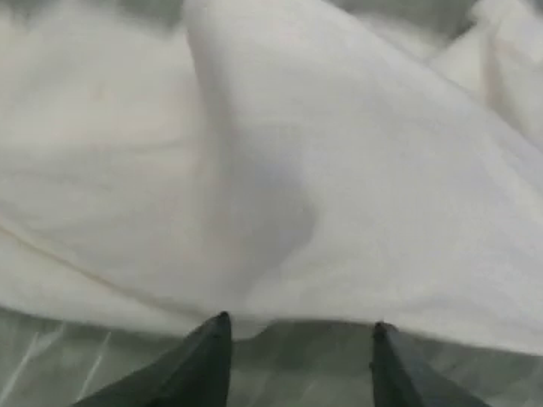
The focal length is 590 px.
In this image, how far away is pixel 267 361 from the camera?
312mm

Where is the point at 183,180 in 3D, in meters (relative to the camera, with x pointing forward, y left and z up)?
(0.305, 0.044, 0.011)

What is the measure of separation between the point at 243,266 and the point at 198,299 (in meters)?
0.027

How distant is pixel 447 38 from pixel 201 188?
0.206 m

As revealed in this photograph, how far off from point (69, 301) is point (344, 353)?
5.89 inches

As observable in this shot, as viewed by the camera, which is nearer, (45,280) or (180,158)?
(45,280)

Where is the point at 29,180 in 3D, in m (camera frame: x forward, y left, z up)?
(0.286, 0.112, 0.010)

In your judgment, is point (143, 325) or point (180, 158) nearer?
point (143, 325)

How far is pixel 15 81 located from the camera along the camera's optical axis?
294 millimetres

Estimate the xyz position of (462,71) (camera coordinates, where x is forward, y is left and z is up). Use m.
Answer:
(0.390, -0.127, 0.087)

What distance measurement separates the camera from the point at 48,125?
29.6cm

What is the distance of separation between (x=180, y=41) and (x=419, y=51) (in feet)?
0.508

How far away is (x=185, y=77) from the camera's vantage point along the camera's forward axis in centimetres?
32.2

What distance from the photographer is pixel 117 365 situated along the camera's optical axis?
11.25 inches

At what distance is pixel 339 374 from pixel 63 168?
18.1 cm

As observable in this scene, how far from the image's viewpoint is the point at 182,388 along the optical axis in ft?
0.319

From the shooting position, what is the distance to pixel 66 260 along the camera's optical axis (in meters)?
0.282

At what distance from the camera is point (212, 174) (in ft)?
0.995

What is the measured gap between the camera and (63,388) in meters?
0.276

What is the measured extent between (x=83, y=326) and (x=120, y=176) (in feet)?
0.246
